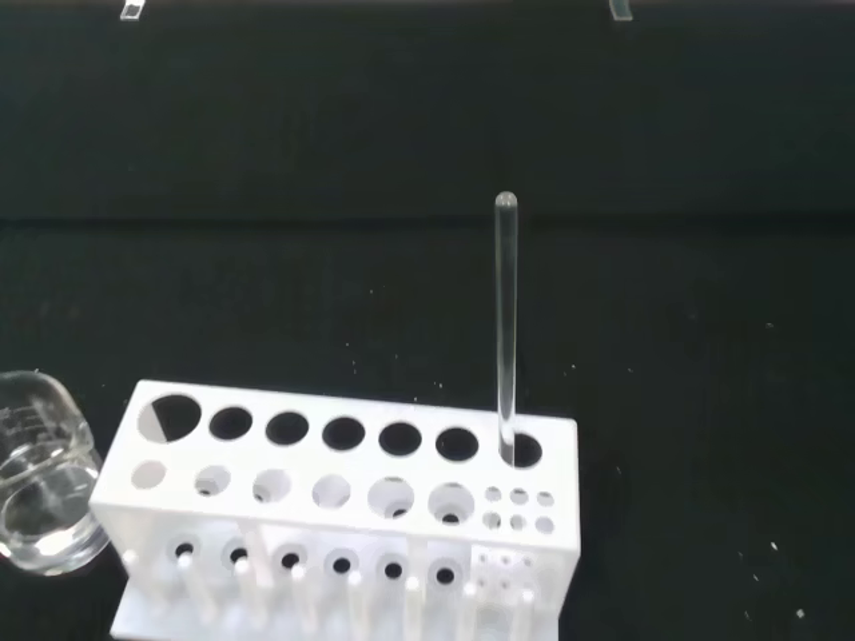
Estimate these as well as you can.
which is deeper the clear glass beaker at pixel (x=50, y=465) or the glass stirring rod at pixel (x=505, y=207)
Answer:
the clear glass beaker
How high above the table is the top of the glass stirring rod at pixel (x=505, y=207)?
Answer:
roughly 0.247 m
